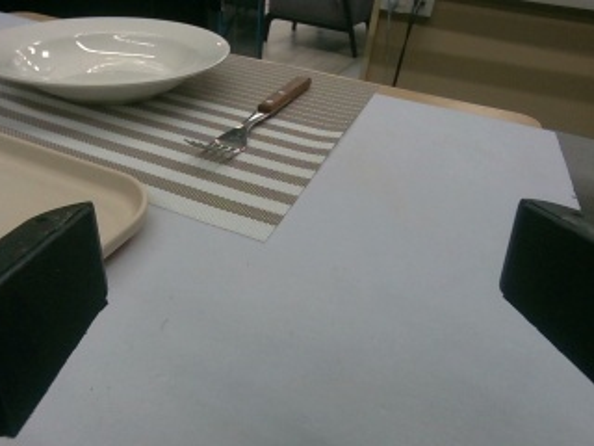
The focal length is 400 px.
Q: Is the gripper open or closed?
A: The gripper is open, with a wide gap between its two fingers.
Q: distance the fork located at x=253, y=119 and the spot at x=84, y=151
Give it in centimetres.
A: About 13.0 cm apart.
Q: What distance separates the fork located at x=253, y=119 from the camera? Give it in centimetres.
A: 32.6 cm, roughly.
Q: From where this photo was taken, how far away is the spot at x=173, y=314? Give it in centimetres.
A: The camera is 16.6 cm from the spot at x=173, y=314.
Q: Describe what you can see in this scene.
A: A table with a pale, plain surface holds a striped placemat with a white plate and a wooden-handled fork on it, and part of a beige tray shows at the left. Two dark gripper fingers come in from the left and right edges. Part of a grey chair is visible in the background.
Q: Hey, which is nearer the camera, the spot at x=169, y=376 or the spot at x=84, y=151?
A: That would be the spot at x=169, y=376.
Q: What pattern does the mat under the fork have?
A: It has alternating brownish and white stripes.
